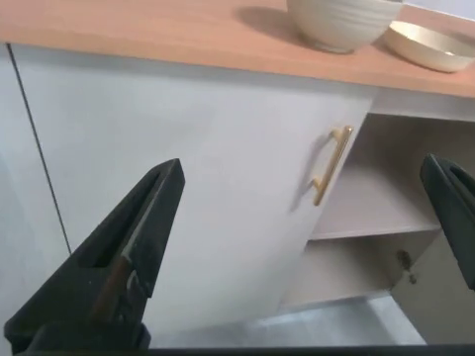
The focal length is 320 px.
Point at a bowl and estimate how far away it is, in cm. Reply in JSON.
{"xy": [341, 25], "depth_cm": 31.7}
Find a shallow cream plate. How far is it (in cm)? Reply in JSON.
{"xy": [423, 50], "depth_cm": 38.6}
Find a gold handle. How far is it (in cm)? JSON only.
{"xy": [341, 134], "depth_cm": 39.2}
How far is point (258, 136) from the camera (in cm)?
38.3
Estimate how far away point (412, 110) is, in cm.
42.2
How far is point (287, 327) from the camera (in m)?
0.920
